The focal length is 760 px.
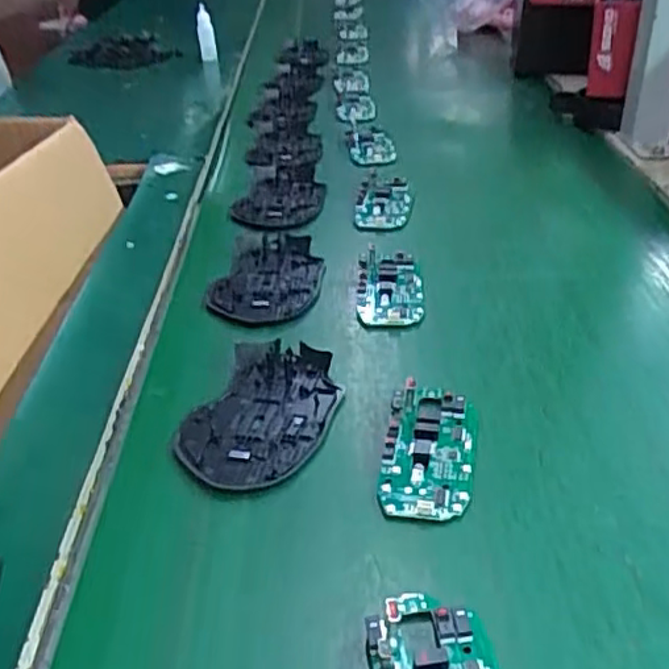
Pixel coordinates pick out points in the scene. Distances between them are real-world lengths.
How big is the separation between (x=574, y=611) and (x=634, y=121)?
53.6 centimetres

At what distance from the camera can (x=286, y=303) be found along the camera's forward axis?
496 mm

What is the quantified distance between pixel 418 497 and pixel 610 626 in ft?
0.334

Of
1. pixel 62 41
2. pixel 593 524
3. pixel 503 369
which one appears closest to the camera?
pixel 593 524

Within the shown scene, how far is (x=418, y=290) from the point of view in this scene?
506mm

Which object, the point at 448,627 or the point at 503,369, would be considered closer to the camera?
the point at 448,627

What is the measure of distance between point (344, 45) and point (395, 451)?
1.947 feet

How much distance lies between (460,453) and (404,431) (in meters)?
0.031

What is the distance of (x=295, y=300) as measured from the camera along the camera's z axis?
49.8 cm

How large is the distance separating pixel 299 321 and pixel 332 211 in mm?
148

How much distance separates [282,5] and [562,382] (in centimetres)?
64.0

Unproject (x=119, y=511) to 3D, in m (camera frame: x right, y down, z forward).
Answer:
(-0.103, 0.086, 0.365)

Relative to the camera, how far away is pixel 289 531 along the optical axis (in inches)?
13.55

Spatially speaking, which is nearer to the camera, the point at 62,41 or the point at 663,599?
the point at 663,599

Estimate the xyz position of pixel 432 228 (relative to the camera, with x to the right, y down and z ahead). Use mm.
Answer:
(76, -81, 589)

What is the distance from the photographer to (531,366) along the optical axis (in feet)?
1.426

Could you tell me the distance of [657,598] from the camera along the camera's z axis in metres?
0.302

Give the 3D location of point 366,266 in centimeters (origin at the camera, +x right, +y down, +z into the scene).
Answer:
(2.3, -4.5, 52.3)

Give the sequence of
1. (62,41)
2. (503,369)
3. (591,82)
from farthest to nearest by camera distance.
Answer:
(62,41), (591,82), (503,369)

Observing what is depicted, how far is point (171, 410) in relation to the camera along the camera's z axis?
1.359ft

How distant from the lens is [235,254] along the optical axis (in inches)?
21.24

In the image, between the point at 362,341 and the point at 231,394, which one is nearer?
the point at 231,394

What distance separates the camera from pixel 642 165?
0.651m
